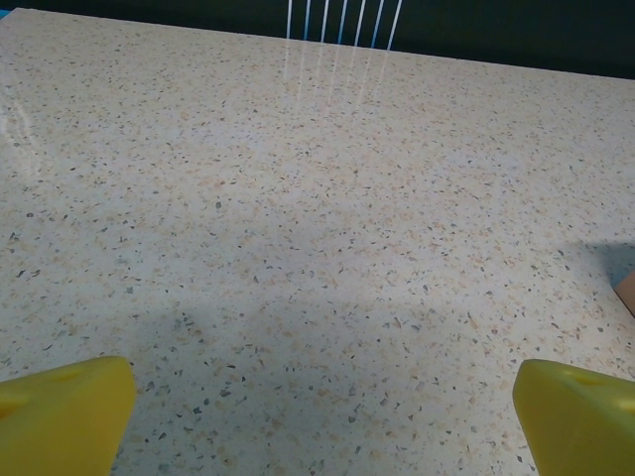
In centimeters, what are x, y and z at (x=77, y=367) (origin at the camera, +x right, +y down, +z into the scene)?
(-5.2, 2.8, 8.4)

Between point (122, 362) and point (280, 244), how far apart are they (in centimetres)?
13.0

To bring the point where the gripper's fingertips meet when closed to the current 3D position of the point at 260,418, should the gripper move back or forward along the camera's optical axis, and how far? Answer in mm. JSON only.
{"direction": "forward", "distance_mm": 62}

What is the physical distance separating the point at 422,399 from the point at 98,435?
5.12 inches

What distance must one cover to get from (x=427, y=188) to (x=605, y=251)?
119 millimetres

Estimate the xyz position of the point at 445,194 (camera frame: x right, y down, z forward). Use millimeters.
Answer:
(87, -29, 261)

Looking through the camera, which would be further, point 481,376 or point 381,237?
point 381,237

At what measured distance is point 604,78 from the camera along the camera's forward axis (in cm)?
42.9

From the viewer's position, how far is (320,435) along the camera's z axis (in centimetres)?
15.3

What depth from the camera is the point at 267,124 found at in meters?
0.29

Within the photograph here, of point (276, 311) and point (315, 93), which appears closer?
point (276, 311)

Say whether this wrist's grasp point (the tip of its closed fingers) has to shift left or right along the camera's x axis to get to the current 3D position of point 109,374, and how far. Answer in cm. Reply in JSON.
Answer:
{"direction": "left", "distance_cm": 4.7}

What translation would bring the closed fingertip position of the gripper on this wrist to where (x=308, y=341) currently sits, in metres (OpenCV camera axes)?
(-0.006, 0.014, 0.086)

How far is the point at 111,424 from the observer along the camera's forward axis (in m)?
0.09

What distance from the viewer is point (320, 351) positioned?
17.7cm

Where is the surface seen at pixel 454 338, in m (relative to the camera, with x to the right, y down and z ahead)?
(0.068, 0.050, 0.190)

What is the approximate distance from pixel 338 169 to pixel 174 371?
0.535 feet

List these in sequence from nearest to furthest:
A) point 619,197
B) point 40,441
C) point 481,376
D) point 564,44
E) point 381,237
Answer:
1. point 40,441
2. point 481,376
3. point 381,237
4. point 619,197
5. point 564,44

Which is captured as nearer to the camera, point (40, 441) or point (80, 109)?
point (40, 441)

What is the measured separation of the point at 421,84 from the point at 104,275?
1.021 ft

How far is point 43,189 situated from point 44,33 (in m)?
0.21

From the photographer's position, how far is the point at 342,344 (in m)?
0.18

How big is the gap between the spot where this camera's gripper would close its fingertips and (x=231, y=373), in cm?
8.5

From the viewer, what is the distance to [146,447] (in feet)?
0.47

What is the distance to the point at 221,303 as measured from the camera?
0.611 ft

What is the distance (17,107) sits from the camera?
10.45 inches

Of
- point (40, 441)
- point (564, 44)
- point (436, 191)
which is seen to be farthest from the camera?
point (564, 44)
